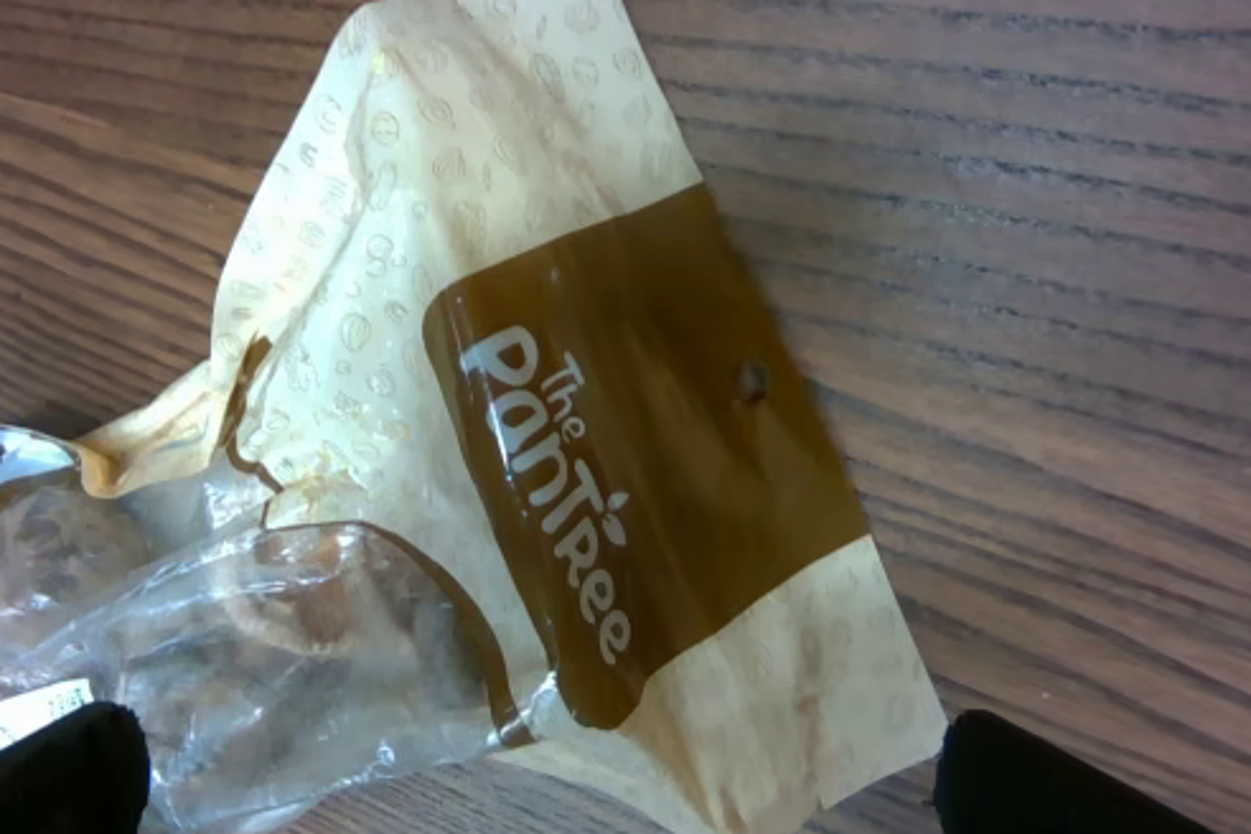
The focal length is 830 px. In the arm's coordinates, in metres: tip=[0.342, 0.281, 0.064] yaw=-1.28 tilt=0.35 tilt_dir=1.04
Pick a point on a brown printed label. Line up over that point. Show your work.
Brown printed label: pixel (652, 461)
Spot straight below the gripper: (592, 651)
Gap right in the image ~ 0.006 m
Gap up in the image ~ 0.026 m
Image right, in the arm's axes = (cos(yaw), sin(yaw)) = (cos(-1.28), sin(-1.28)) = (0.287, -0.958)
Image up, in the arm's axes = (-sin(yaw), cos(yaw)) = (0.958, 0.287)
Move = gap right * image right + gap up * image up = 0.006 * (0.287, -0.958) + 0.026 * (0.958, 0.287) = (0.027, 0.002) m
New position = tip + move = (0.342, 0.281) + (0.027, 0.002) = (0.369, 0.283) m
Distance to move = sqrt(0.027**2 + 0.002**2) = 0.027 m
Lined up before the move (within 0.02 m)? 0.027 >= 0.02, so no
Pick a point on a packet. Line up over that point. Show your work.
Packet: pixel (461, 535)
Spot straight below the gripper: (592, 651)
Gap right in the image ~ -0.022 m
Gap up in the image ~ 0.015 m
Image right, in the arm's axes = (cos(yaw), sin(yaw)) = (cos(-1.28), sin(-1.28)) = (0.287, -0.958)
Image up, in the arm's axes = (-sin(yaw), cos(yaw)) = (0.958, 0.287)
Move = gap right * image right + gap up * image up = -0.022 * (0.287, -0.958) + 0.015 * (0.958, 0.287) = (0.008, 0.025) m
New position = tip + move = (0.342, 0.281) + (0.008, 0.025) = (0.350, 0.306) m
Distance to move = sqrt(0.008**2 + 0.025**2) = 0.026 m
Lined up before the move (within 0.02 m)? 0.026 >= 0.02, so no
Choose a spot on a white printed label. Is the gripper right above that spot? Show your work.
White printed label: pixel (26, 705)
Spot straight below the gripper: (592, 651)
Gap right in the image ~ -0.119 m
Gap up in the image ~ -0.031 m
Image right, in the arm's axes = (cos(yaw), sin(yaw)) = (cos(-1.28), sin(-1.28)) = (0.287, -0.958)
Image up, in the arm's axes = (-sin(yaw), cos(yaw)) = (0.958, 0.287)
Move = gap right * image right + gap up * image up = -0.119 * (0.287, -0.958) + (-0.031) * (0.958, 0.287) = (-0.064, 0.105) m
New position = tip + move = (0.342, 0.281) + (-0.064, 0.105) = (0.278, 0.386) m
Distance to move = sqrt((-0.064)**2 + 0.105**2) = 0.123 m
Lined up (within 0.02 m)? 0.123 >= 0.02, so no
